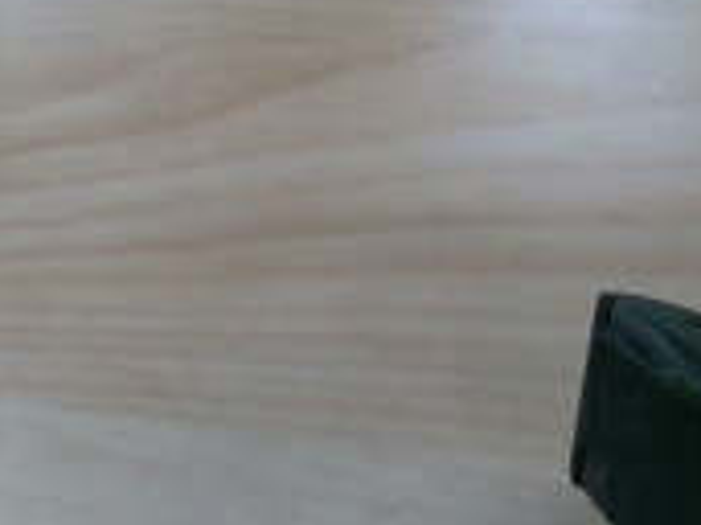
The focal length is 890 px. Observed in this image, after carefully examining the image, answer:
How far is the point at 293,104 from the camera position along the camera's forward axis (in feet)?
0.56

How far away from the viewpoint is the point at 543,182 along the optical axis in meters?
0.15

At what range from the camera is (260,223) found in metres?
0.15

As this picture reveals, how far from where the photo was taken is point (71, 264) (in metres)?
0.15

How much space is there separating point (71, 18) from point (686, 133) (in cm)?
12.7

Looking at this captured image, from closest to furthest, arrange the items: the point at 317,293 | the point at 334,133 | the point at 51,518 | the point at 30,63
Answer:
the point at 51,518
the point at 317,293
the point at 334,133
the point at 30,63

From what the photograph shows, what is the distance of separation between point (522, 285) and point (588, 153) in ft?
0.10

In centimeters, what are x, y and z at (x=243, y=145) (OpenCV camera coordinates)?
(-2.0, -2.2, 16.5)

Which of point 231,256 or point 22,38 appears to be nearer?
point 231,256

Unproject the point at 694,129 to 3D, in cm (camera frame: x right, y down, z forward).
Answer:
(5.4, -2.1, 15.9)

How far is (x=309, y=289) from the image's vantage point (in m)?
0.14

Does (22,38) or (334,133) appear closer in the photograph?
(334,133)

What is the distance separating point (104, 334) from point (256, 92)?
0.06 metres

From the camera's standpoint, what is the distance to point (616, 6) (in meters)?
0.18

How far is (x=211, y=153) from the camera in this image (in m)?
0.17

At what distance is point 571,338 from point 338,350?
3.3 centimetres

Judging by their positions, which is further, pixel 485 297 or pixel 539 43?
pixel 539 43

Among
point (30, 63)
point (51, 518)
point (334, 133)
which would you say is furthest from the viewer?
point (30, 63)

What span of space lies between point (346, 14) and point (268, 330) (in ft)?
0.26

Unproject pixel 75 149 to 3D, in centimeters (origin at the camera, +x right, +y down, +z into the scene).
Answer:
(-5.4, -2.2, 16.9)

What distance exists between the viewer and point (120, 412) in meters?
0.13

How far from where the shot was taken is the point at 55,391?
135 mm

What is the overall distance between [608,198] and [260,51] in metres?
0.07
